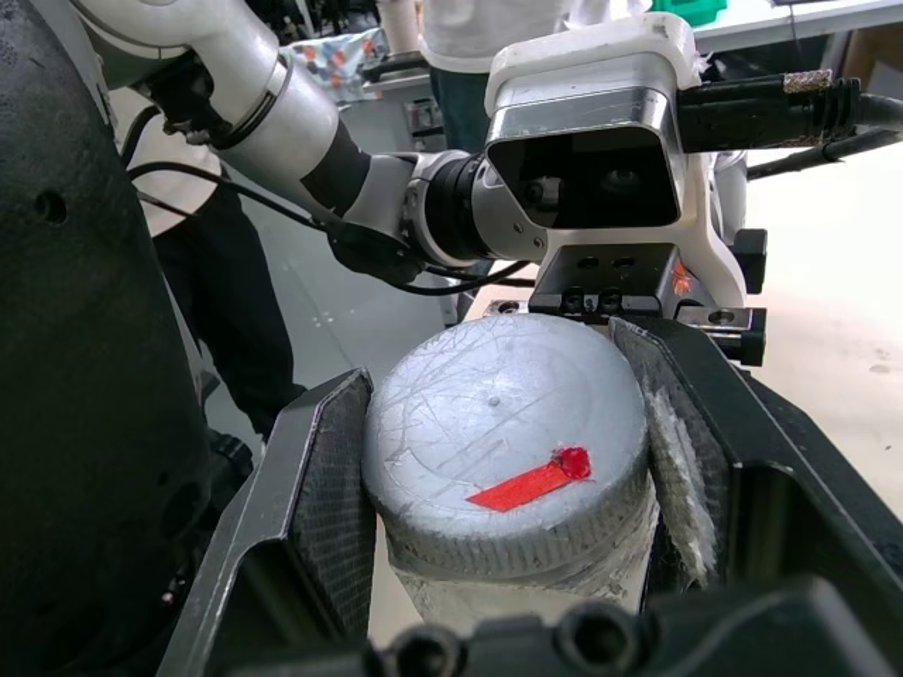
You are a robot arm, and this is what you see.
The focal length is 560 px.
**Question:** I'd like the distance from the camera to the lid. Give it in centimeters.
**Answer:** 7.9 centimetres

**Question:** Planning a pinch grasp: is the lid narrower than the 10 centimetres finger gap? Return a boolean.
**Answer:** true

